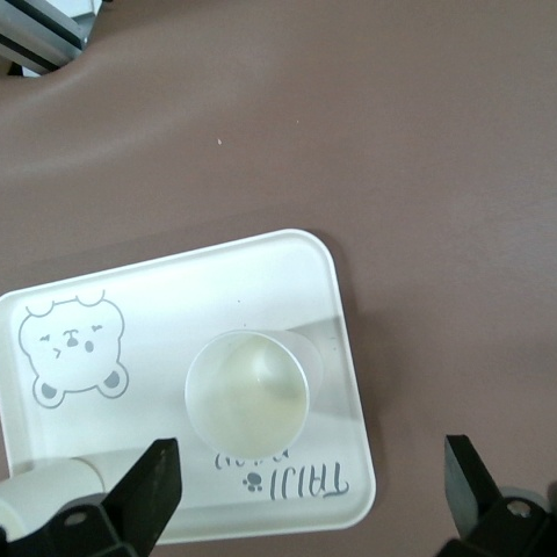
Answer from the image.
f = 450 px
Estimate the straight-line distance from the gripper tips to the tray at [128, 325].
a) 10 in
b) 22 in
a
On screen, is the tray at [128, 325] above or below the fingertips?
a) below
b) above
b
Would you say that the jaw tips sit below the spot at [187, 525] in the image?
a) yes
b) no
b
